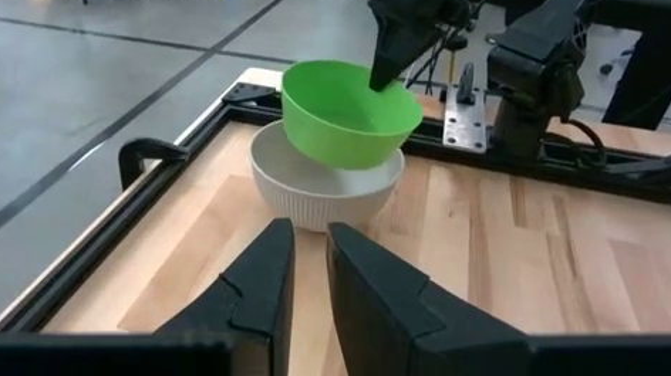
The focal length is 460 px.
Input: Give your best guess for how wide the green bowl near (326, 100) is. [centimetres] No need to be exact. Tell me briefly.
Output: Close to 11 cm.
Input: Estimate how far the green bowl near (326, 100) lies from the pale white bowl near (339, 199) in the physical scene. [centimetres] No need to be exact. Tell me briefly.
Output: Roughly 10 cm.
Input: Tell me the distance from the viewpoint to the green bowl near (326, 100). [centimetres] No need to be exact. Tell me briefly.
Output: I'd estimate 43 cm.
Input: Need depth of the pale white bowl near (339, 199) from the camera. [centimetres] No need to be exact. Tell me briefly.
Output: Roughly 39 cm from the viewpoint.
